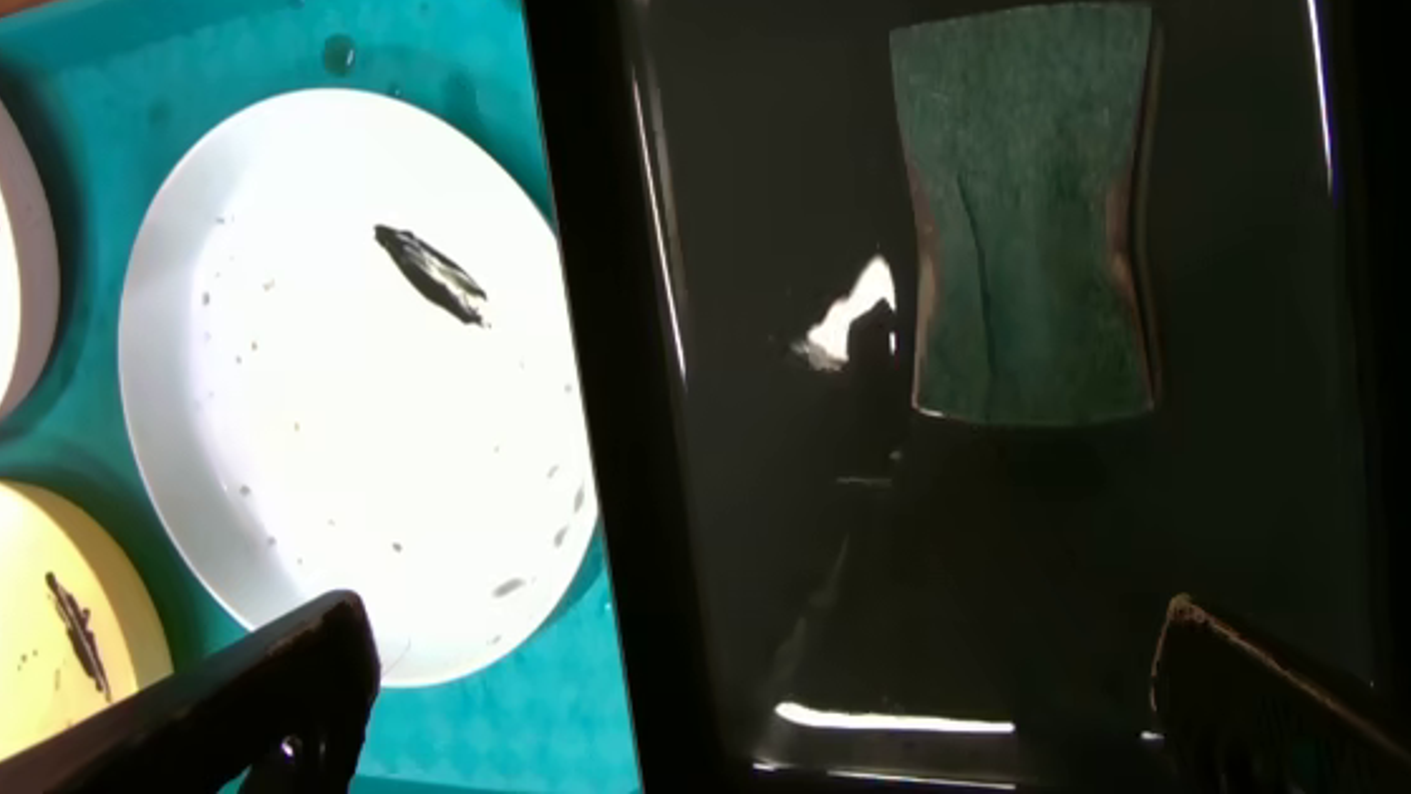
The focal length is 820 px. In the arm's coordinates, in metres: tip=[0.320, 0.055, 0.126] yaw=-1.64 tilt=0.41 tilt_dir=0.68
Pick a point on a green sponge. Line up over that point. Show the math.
Green sponge: pixel (1026, 215)
Going straight down, the gripper lands at: (901, 405)
Gap right in the image ≈ 0.030 m
Gap up in the image ≈ 0.049 m
Image right, in the arm's axes = (cos(yaw), sin(yaw)) = (cos(-1.64), sin(-1.64)) = (-0.069, -0.998)
Image up, in the arm's axes = (-sin(yaw), cos(yaw)) = (0.998, -0.069)
Move = gap right * image right + gap up * image up = 0.030 * (-0.069, -0.998) + 0.049 * (0.998, -0.069) = (0.047, -0.033) m
Goal = tip + move = (0.320, 0.055) + (0.047, -0.033) = (0.367, 0.022) m
Distance to move = sqrt(0.047^2 + (-0.033)^2) = 0.057 m
Lined up already (within 0.02 m)? 0.057 >= 0.02, so no
